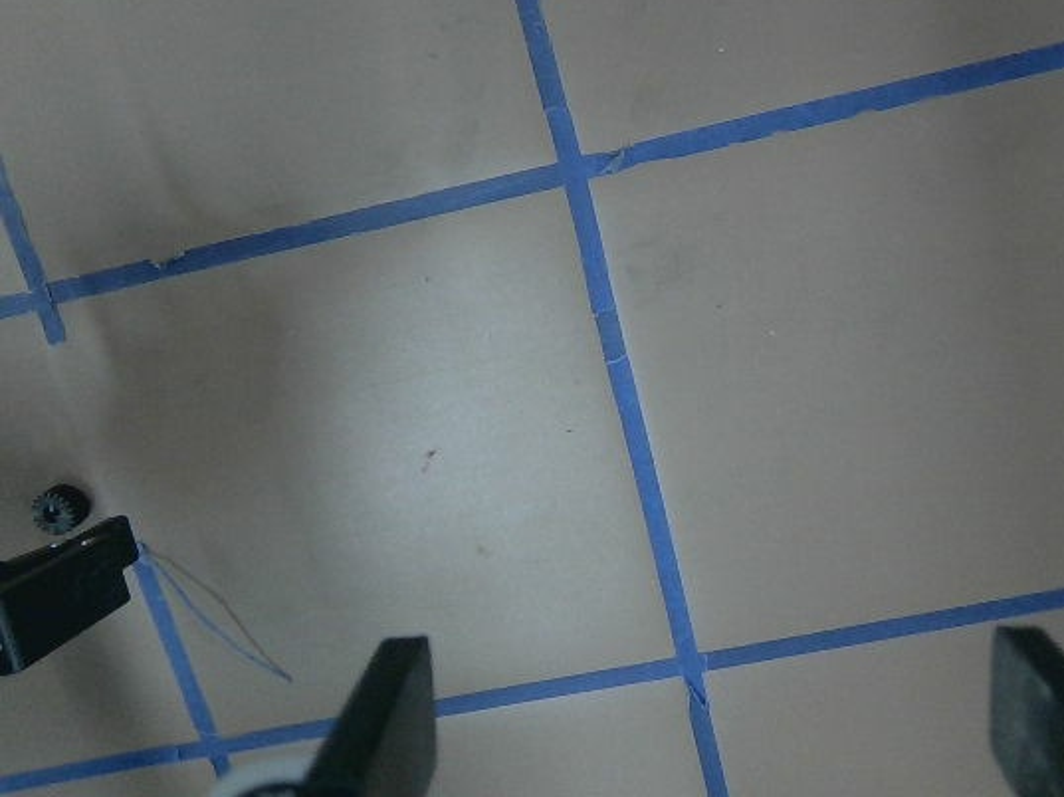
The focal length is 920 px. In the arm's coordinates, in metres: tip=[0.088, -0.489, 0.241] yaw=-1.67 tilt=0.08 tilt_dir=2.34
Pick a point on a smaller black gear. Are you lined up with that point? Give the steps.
Smaller black gear: at (64, 504)
Spot straight below the gripper: (696, 354)
Error right in the picture ~ -0.295 m
Error up in the picture ~ -0.068 m
Picture right, in the arm's axes = (cos(yaw), sin(yaw)) = (cos(-1.67), sin(-1.67)) = (-0.099, -0.995)
Picture up, in the arm's axes = (-sin(yaw), cos(yaw)) = (0.995, -0.099)
Move = error right * picture right + error up * picture up = -0.295 * (-0.099, -0.995) + (-0.068) * (0.995, -0.099) = (-0.038, 0.300) m
Target = tip + move = (0.088, -0.489) + (-0.038, 0.300) = (0.050, -0.189) m
Distance to move = sqrt((-0.038)**2 + 0.300**2) = 0.302 m
Lined up (within 0.02 m)? 0.302 >= 0.02, so no
